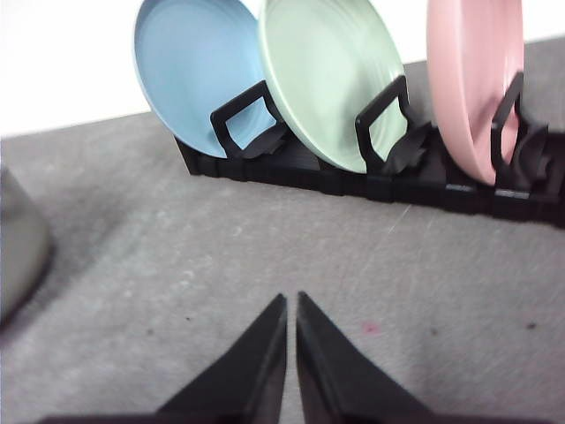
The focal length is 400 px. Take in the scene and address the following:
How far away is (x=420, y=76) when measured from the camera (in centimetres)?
59.7

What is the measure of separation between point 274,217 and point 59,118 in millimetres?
671

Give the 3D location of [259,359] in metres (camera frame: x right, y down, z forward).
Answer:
(-0.007, 0.031, 0.085)

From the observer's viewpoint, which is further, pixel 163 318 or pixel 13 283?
pixel 13 283

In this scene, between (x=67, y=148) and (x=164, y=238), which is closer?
(x=164, y=238)

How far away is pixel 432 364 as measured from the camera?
0.224m

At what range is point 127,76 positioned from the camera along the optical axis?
2.467 feet

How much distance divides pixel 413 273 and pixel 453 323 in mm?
48

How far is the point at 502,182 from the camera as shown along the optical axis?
0.294m

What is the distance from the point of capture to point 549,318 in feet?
0.755

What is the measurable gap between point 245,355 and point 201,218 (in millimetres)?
331

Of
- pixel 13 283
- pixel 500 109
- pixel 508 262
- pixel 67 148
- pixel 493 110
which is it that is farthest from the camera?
pixel 67 148

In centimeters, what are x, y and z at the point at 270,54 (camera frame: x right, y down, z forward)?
(-1.5, -12.3, 31.5)

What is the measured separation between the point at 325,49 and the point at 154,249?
0.252 metres

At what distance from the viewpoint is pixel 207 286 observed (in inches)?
12.52

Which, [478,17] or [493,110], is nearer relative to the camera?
[478,17]

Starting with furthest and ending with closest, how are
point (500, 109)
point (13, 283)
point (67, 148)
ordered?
point (67, 148), point (13, 283), point (500, 109)

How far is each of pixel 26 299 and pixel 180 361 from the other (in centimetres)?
19.2

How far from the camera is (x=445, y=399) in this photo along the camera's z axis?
20.6 centimetres

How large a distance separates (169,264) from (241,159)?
0.477 ft

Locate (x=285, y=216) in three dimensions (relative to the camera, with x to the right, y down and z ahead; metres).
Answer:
(-0.004, 0.006, 0.376)

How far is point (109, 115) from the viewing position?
80.3 centimetres

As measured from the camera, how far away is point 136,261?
37.0 centimetres
